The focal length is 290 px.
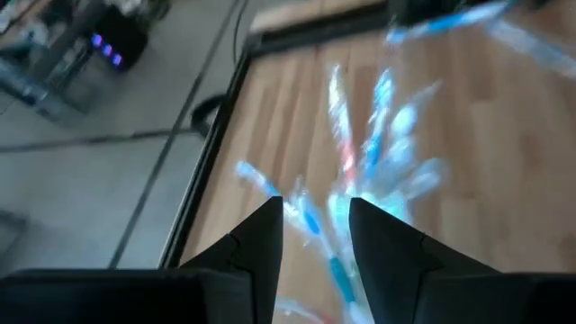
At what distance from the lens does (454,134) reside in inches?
14.74

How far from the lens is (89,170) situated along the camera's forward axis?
2.46 meters

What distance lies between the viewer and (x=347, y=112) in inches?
18.48

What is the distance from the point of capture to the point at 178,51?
2.92 m

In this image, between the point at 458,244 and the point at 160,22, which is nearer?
the point at 458,244

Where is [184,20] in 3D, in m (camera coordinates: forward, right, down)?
(3.277, -1.189, -1.633)

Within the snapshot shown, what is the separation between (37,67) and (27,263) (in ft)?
5.96

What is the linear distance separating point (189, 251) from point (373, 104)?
1.205ft

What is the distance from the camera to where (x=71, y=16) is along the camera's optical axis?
292.9 centimetres

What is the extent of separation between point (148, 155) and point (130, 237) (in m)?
0.67

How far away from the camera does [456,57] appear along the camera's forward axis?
0.43 meters

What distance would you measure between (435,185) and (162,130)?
7.524 ft

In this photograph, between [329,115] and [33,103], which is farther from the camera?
[33,103]

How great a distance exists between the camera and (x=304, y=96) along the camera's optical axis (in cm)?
52.8

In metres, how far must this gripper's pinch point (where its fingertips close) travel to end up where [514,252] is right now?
0.28

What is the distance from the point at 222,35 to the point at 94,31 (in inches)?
51.37

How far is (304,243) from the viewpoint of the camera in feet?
1.26

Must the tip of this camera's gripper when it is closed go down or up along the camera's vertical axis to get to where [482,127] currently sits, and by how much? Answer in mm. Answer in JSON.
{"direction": "up", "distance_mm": 66}

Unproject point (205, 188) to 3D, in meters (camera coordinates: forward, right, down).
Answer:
(0.509, -0.147, 0.042)

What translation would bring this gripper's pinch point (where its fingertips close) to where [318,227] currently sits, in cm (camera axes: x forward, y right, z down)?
(27.9, 2.7, 6.5)

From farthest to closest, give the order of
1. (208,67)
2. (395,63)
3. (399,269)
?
(208,67)
(395,63)
(399,269)

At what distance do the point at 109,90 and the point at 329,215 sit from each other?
3487 millimetres

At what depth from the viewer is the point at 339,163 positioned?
427mm

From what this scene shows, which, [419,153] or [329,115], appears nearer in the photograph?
[419,153]

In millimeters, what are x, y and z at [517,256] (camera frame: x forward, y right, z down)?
(283, 224, 91)

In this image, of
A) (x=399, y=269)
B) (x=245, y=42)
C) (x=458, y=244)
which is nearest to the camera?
(x=399, y=269)

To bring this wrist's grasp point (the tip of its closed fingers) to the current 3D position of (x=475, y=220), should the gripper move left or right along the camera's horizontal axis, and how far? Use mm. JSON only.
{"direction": "right", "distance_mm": 192}
